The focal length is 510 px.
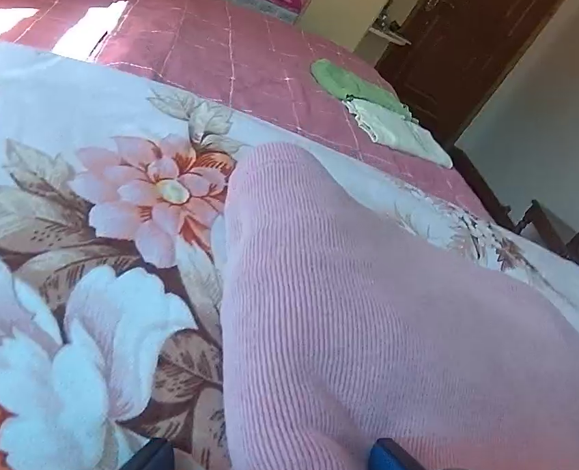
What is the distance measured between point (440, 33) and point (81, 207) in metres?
3.077

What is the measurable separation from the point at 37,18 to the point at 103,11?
20.4 cm

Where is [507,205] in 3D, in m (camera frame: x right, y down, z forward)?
(1.350, -0.226, 2.977)

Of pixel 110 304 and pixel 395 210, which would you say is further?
pixel 395 210

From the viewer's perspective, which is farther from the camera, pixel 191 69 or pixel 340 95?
pixel 340 95

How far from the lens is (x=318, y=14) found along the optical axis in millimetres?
2282

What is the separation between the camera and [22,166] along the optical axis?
8.69 inches

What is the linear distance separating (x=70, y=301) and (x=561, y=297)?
41.1cm

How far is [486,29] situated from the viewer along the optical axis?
2.863 m

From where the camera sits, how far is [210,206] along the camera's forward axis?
0.858ft

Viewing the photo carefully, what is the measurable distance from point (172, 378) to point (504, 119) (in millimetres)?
3444

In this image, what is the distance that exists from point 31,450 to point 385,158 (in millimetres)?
1098

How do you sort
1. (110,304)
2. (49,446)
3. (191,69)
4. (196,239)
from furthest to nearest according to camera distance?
(191,69), (196,239), (110,304), (49,446)

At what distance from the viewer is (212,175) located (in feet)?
0.930

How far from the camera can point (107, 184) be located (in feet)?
0.785

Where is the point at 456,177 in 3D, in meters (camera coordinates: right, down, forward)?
(0.442, -0.165, 1.310)

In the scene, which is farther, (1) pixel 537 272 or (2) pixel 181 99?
(1) pixel 537 272

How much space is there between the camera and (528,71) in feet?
9.904

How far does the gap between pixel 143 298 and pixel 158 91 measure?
0.184m

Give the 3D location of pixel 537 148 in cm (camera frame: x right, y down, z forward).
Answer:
(150.2, -58.7, 284.3)

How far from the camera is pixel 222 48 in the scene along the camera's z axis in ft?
4.060

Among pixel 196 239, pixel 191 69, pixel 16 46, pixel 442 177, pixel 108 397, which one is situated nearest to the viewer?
pixel 108 397

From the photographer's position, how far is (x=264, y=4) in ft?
7.243
